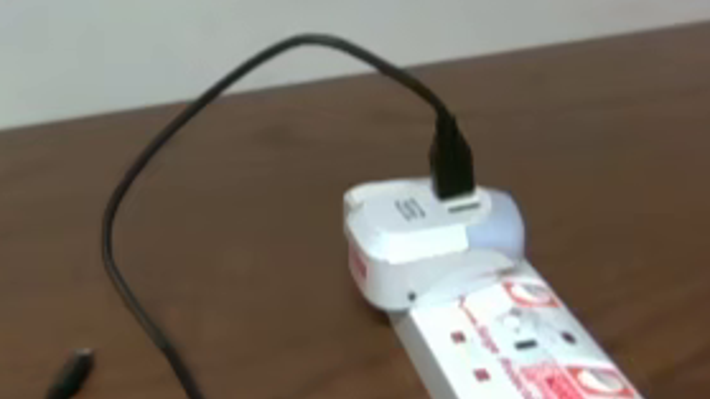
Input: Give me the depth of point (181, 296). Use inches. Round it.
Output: I'd estimate 16 in.
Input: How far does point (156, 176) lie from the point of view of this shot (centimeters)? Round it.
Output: 50 cm or so.
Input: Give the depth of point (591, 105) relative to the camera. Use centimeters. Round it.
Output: I'd say 57 cm.
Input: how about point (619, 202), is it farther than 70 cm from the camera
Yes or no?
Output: No
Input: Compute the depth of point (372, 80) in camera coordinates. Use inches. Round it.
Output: Its depth is about 24 in.
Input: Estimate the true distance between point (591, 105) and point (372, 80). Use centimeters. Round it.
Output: roughly 15 cm
